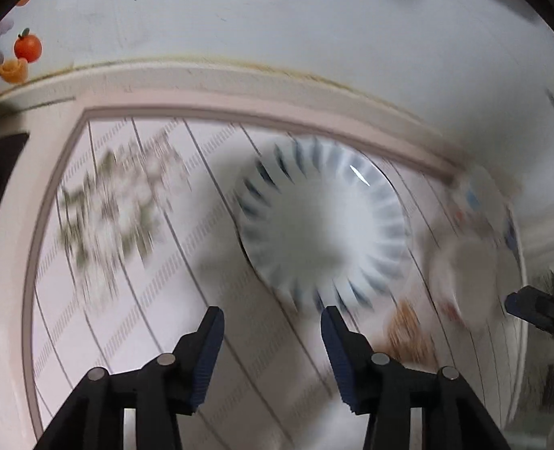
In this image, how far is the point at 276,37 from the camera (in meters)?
0.22

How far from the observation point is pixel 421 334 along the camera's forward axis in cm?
23.4

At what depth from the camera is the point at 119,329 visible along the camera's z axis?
0.562 ft

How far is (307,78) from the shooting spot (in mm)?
275

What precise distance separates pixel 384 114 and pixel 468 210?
185 millimetres

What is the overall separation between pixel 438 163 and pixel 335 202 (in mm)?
231

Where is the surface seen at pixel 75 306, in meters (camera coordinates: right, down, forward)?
(-0.189, 0.071, 0.165)

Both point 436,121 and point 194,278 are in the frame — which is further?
point 436,121

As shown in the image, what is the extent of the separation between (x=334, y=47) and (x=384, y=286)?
0.28m

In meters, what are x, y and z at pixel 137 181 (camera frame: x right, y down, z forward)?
(-0.139, -0.046, 0.218)

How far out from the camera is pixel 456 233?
0.30 metres

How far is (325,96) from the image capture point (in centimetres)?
29.8

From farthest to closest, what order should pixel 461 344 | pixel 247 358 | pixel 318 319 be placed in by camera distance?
pixel 461 344
pixel 318 319
pixel 247 358

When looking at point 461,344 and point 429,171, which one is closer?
point 461,344

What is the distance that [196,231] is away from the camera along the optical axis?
0.22m

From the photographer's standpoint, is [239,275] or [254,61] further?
[254,61]

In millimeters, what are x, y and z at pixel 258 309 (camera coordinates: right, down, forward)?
(-16, 73, 206)

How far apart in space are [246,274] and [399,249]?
176 mm

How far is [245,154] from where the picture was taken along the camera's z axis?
254mm

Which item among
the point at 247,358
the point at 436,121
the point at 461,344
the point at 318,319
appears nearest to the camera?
the point at 247,358

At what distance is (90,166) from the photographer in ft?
0.69

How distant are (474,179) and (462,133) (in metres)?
0.13

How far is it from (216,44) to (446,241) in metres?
0.39
